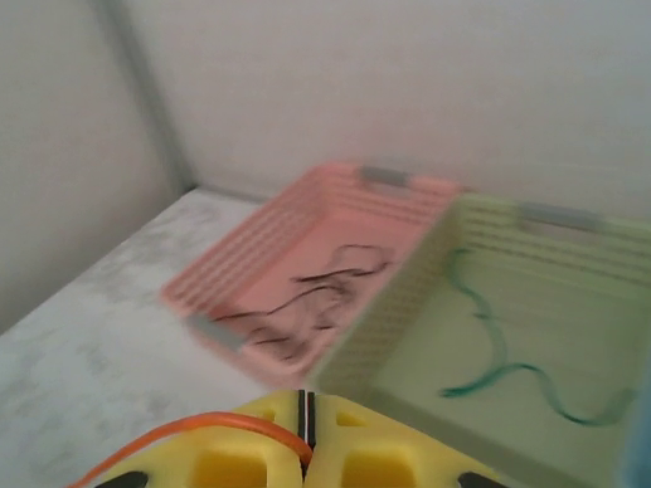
The distance from the camera to point (227, 260) comes out to 58.5 cm.
The distance from the camera to point (239, 14) comes out to 61.1 cm.
The distance from the camera to point (330, 272) comes out to 61.1 cm.
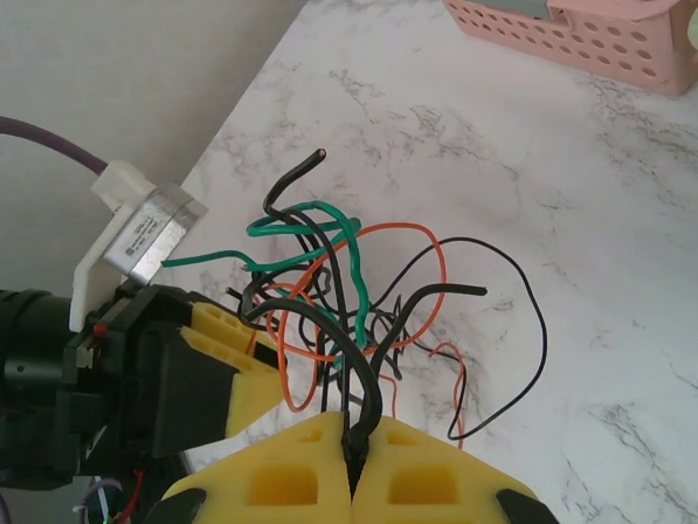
The distance from the camera to point (482, 142) comes out to 34.6 cm.
The distance from the camera to point (526, 50) comes out to 34.5 cm.
The distance from the camera to point (232, 41) comes out to 62.1 cm.
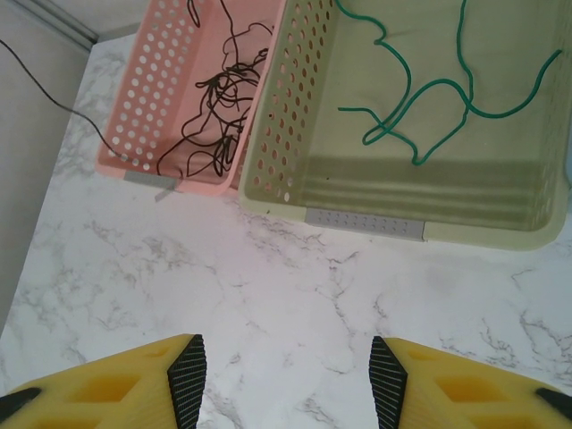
The distance from the camera to point (344, 236) comes out to 31.8 cm.
The distance from the camera to point (65, 379) comes out to 6.7 cm.
The distance from the camera to point (130, 383) comes out to 6.9 cm.
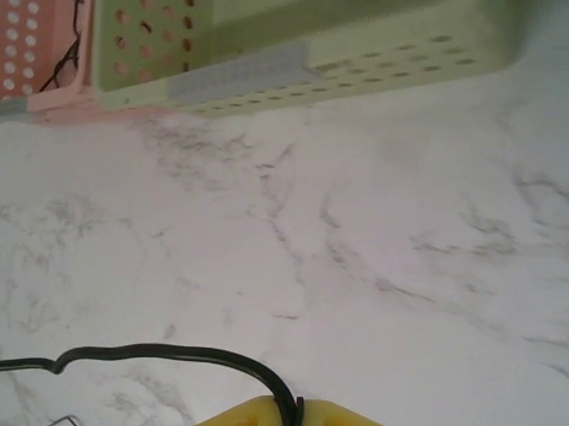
The distance from the camera to point (34, 81) comes out to 45.1 cm.
The distance from the camera to point (540, 301) comes out to 20.2 cm.
The distance from the camera to point (507, 258) comes out to 21.2 cm.
